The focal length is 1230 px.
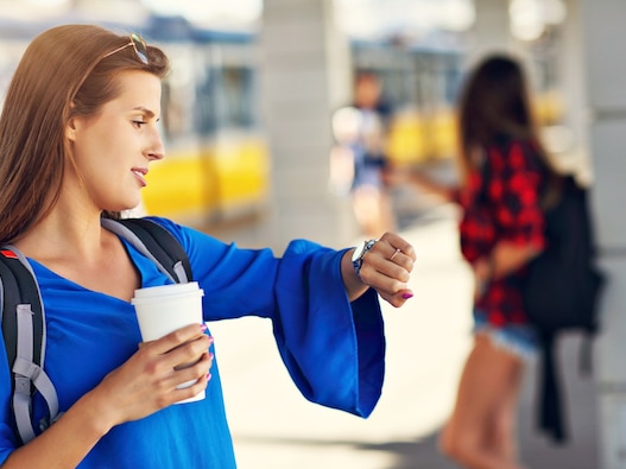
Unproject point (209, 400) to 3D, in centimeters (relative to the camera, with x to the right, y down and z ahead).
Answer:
(-15, 24, 179)

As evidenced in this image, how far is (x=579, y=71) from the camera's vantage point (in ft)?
86.1

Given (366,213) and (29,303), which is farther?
(366,213)

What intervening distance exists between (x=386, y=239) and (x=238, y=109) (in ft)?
56.5

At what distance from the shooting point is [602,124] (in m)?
4.51

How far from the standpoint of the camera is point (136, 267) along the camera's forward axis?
6.05ft

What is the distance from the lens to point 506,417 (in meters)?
4.43

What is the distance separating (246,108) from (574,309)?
1505cm

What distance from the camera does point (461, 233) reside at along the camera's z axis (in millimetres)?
4539

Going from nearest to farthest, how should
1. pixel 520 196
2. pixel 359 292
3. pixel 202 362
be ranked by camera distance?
pixel 202 362 < pixel 359 292 < pixel 520 196

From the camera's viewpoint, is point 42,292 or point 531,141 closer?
point 42,292

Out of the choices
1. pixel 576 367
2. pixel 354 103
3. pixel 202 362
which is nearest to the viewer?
pixel 202 362

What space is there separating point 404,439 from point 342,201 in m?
7.54

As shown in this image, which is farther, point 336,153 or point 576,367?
point 336,153

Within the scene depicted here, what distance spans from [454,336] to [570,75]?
1855 centimetres

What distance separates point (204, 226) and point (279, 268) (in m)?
15.3

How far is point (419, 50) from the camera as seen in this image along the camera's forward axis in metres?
27.3

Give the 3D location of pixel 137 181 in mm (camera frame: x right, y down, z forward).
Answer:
(-253, -77, 1764)

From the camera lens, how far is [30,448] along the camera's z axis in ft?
5.23

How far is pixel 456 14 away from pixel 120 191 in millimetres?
75156

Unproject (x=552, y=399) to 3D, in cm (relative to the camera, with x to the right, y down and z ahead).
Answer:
(92, 63, 474)

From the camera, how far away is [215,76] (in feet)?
59.4

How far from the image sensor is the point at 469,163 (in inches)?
176
